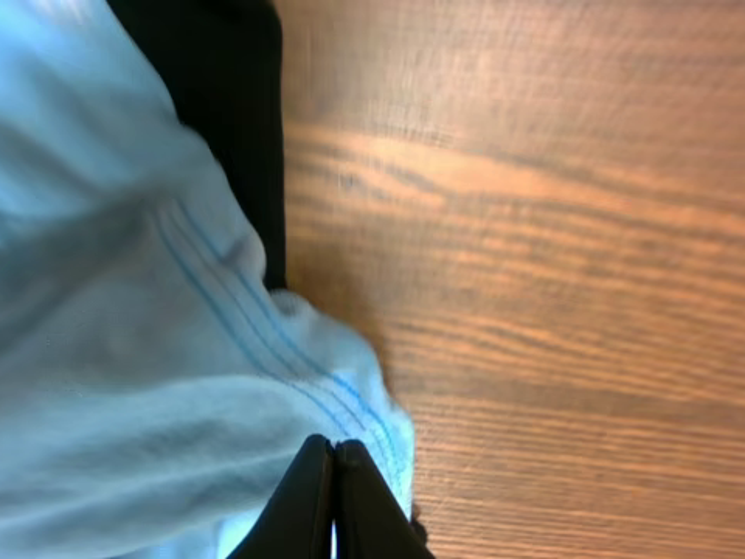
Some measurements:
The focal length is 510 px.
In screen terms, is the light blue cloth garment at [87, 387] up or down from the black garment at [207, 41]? Down
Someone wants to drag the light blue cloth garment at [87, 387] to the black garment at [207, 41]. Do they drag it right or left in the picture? Right
